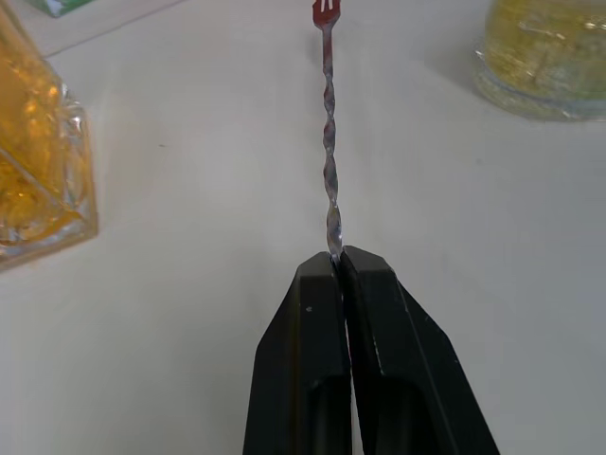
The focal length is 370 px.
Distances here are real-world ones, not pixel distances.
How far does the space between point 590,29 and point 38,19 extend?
34.6 cm

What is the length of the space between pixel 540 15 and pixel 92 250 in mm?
195

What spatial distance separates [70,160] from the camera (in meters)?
0.159

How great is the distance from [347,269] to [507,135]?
0.402ft

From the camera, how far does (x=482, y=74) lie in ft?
0.584

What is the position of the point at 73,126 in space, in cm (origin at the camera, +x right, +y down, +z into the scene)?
(-10.9, -4.9, 17.6)

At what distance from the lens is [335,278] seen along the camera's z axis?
0.076m

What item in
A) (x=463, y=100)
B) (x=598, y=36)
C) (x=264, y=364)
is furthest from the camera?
(x=463, y=100)

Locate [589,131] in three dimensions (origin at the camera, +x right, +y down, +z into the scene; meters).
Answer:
(0.123, -0.042, 0.157)

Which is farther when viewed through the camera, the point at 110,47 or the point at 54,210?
the point at 110,47

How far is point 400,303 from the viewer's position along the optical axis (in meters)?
0.069

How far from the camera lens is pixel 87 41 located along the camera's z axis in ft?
0.829

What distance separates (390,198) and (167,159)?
0.104 metres

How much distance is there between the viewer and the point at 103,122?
0.650ft

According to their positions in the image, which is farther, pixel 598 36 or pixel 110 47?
pixel 110 47

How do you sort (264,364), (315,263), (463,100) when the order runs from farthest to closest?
(463,100) → (315,263) → (264,364)

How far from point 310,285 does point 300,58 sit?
167mm

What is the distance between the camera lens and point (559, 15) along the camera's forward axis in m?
0.135

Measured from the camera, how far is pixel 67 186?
147 millimetres

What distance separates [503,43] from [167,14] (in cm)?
22.2

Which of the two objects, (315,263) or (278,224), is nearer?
(315,263)

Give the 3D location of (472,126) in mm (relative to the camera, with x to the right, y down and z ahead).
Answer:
(77, -46, 166)

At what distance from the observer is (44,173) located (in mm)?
134
